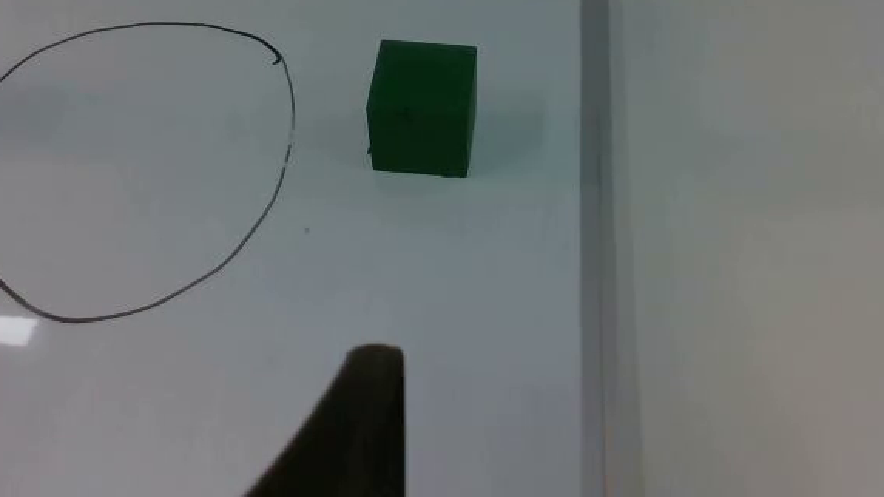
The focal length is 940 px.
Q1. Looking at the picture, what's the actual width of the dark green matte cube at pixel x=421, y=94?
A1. 5.1 cm

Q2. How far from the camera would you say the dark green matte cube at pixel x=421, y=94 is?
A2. 45.3 cm

